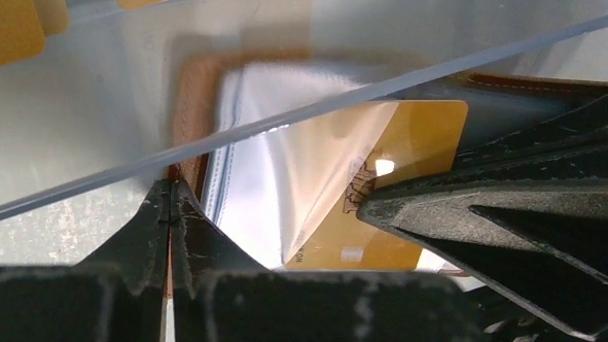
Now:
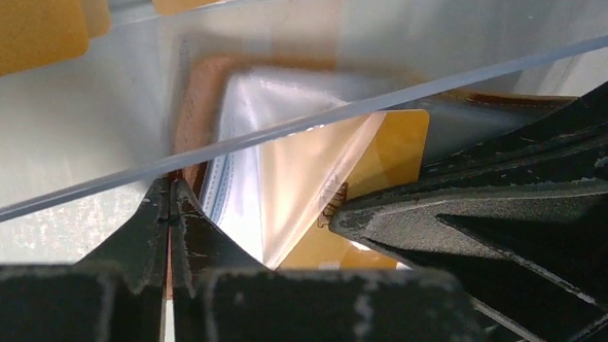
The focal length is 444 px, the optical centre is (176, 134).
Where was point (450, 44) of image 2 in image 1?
[423, 34]
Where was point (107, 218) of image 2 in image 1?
[79, 221]
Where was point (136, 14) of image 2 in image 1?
[98, 10]
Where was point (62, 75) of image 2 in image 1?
[22, 75]
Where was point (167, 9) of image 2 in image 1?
[130, 3]
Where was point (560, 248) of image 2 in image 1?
moved
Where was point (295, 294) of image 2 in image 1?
on the gripper
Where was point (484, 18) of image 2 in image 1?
[456, 6]
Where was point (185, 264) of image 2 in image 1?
on the gripper
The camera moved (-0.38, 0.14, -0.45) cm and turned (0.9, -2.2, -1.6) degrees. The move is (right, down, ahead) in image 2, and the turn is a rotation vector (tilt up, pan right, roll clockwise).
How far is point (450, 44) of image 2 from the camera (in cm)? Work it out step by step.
Match in image 1: (423, 34)
Lens distortion: small
Without the rotation = (423, 34) rotated by (-0.9, 2.2, 1.6) degrees = (448, 46)
Shift in x = 448 − 450 = -2 px, too small to triangulate
Depth ≈ 15.3 cm
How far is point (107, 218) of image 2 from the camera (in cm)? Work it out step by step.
Match in image 1: (79, 221)
Lens distortion: small
Without the rotation = (79, 221) rotated by (-0.9, 2.2, 1.6) degrees = (94, 225)
Shift in x = 94 − 107 = -13 px
Pixels from centre = 94 − 176 = -82 px
Depth = (focal length × move right − pixels from centre × move ahead) / shift = (444 × (-0.38) − (-82) × (-0.45)) / (-13) = (-168.72 − 36.9) / (-13) = -205.62 / (-13) = 15.8 cm
